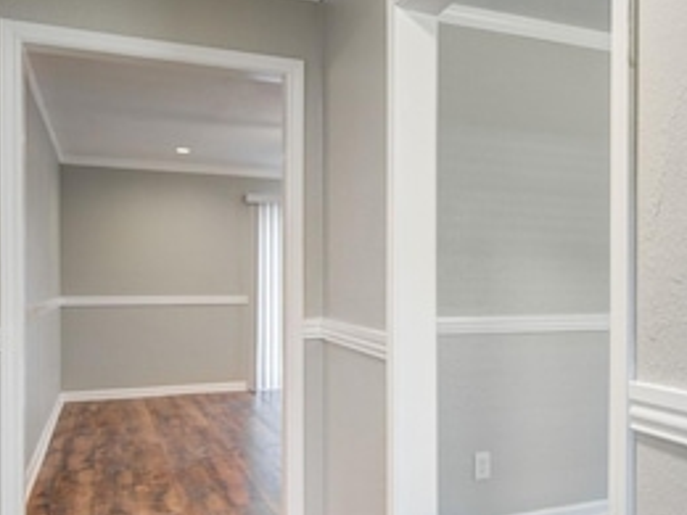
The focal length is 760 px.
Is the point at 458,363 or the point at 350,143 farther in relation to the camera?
the point at 458,363

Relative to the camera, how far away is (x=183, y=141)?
6613 mm

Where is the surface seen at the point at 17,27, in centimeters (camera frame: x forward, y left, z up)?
(288, 102, 75)

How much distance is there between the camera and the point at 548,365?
328cm

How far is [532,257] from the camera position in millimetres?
3243

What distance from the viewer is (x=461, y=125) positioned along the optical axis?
320 centimetres

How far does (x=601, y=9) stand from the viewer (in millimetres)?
3087

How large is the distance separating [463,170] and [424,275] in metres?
1.10

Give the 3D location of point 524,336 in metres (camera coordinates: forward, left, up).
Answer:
(3.24, -0.80, -0.35)

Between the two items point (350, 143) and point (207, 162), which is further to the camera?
point (207, 162)

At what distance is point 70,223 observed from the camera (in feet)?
25.3

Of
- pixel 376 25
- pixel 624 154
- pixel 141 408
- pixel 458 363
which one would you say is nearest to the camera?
pixel 624 154

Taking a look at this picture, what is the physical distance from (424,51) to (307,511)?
179cm

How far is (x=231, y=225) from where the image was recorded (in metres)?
8.19

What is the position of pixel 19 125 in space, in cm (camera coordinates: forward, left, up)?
(291, 103, 43)

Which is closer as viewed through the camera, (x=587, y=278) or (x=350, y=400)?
(x=350, y=400)

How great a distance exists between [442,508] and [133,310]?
17.1 feet

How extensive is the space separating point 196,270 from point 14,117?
520 cm

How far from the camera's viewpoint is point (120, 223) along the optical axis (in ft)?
25.7

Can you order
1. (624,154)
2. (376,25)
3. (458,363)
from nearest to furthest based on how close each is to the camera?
(624,154), (376,25), (458,363)

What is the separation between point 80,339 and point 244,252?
167 cm

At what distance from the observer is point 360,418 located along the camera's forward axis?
8.46ft

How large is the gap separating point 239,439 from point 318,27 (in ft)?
11.0
